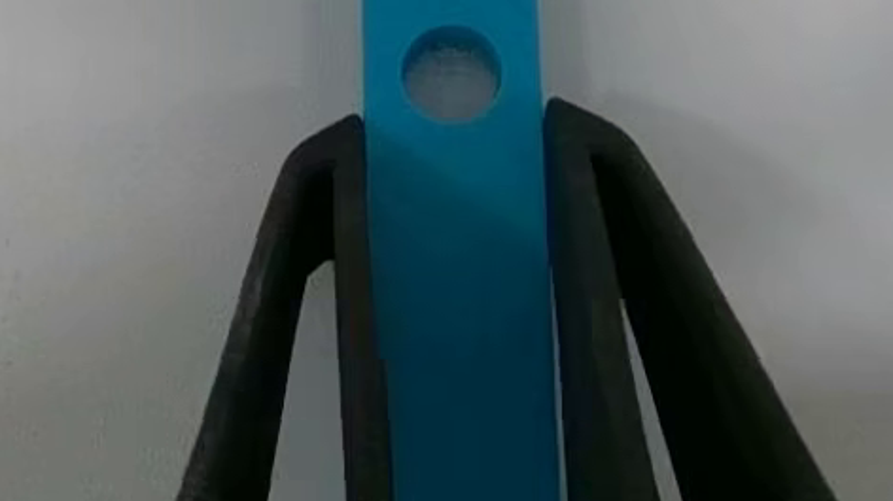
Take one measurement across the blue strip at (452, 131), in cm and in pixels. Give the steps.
True size ~ 1.8 cm
Edges: (367, 135), (541, 127)
Apparent size = sqrt((541 - 367)**2 + (135 - 127)**2) = 174 px
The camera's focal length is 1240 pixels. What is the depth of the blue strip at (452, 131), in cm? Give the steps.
Distance = focal length * true size / apparent size = 1240 * 1.8 / 174 = 12.8 cm
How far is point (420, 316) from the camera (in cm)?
12.1
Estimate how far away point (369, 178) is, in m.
0.124
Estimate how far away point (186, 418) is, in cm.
12.9
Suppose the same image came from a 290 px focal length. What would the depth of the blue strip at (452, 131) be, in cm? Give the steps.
Distance = focal length * true size / apparent size = 290 * 1.8 / 174 = 3.0 cm
